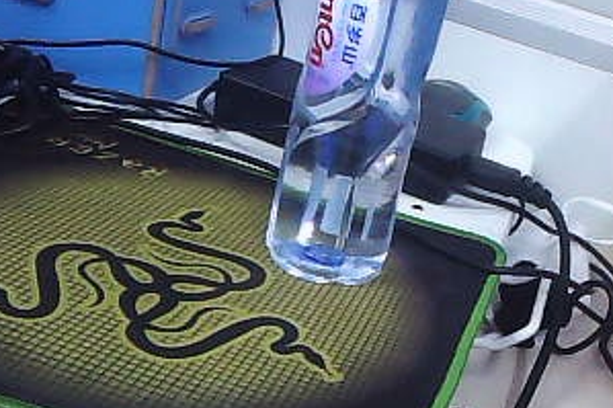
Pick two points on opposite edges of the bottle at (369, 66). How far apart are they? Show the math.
Real size ≈ 4.9 cm
Endpoints: (307, 54), (423, 77)
Size in the image = √((423 - 307)² + (77 - 54)²) = 118 px
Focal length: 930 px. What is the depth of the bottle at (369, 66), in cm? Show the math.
Depth = focal length × real size / size in the image = 930 × 4.9 / 118 = 38.6 cm
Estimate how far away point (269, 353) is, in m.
0.36
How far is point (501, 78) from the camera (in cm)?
71.1
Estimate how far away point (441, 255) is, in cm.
48.1
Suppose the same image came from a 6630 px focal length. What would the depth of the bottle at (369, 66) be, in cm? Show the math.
Depth = focal length × real size / size in the image = 6630 × 4.9 / 118 = 275.3 cm
